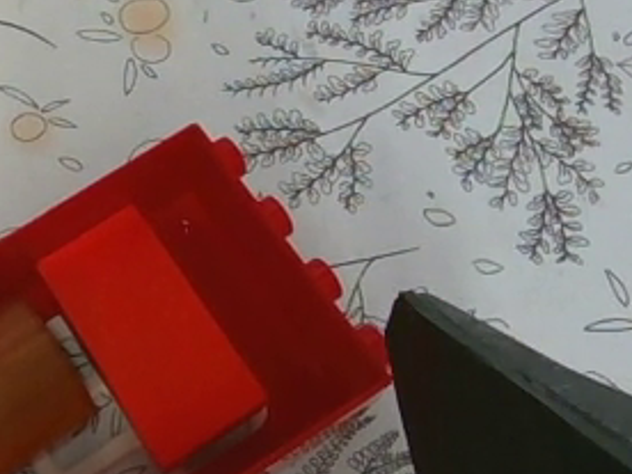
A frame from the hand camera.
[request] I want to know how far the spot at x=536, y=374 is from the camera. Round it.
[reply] I'd estimate 0.12 meters.
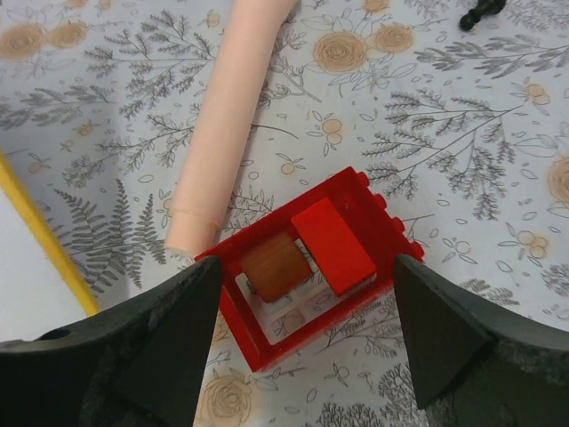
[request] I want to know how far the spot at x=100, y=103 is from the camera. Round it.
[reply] I'd estimate 0.29 meters.
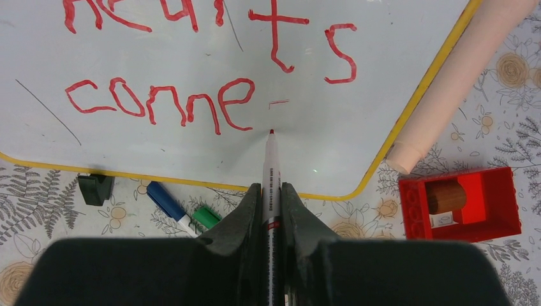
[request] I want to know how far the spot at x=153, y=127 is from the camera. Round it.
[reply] I'd estimate 0.20 meters.
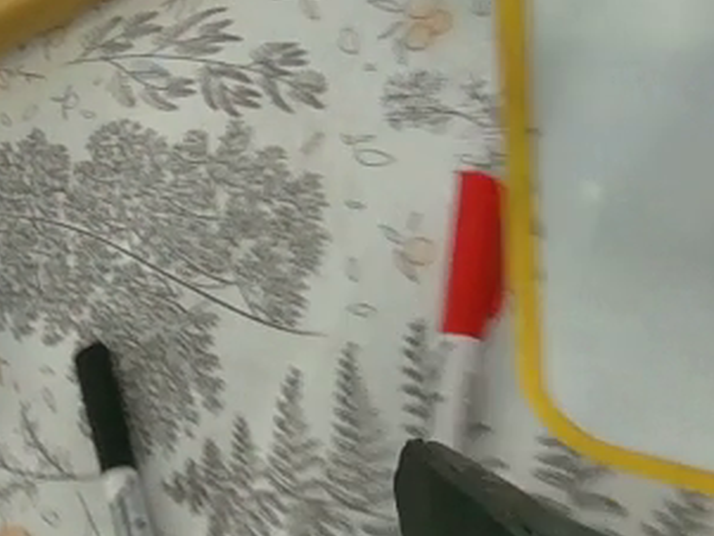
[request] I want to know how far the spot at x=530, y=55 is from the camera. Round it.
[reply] I'd estimate 0.18 meters.
